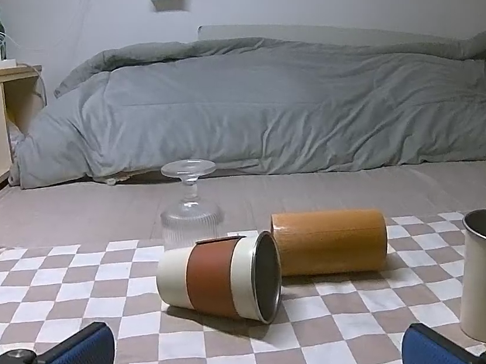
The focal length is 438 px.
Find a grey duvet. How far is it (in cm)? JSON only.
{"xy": [306, 109], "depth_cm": 116.8}
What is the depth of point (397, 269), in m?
0.49
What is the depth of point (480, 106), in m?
1.25
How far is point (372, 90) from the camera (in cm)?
126.7
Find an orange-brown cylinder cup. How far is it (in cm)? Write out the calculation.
Pixel: (329, 241)
Edges: (327, 210), (331, 274)
Size in the image = √((331 − 327)² + (274 − 210)²) = 64 px
Actual size ≈ 6.9 cm
Distance from the camera = focal length × actual size / size in the image = 438 × 6.9 / 64 = 47.2 cm
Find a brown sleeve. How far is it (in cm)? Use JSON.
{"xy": [221, 284], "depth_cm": 37.6}
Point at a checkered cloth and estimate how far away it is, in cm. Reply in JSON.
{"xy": [37, 301], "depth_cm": 42.5}
